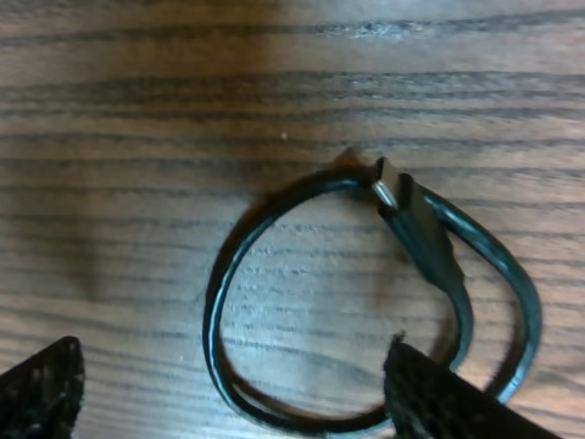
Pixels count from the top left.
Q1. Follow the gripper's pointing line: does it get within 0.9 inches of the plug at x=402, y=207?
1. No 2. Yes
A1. 1.

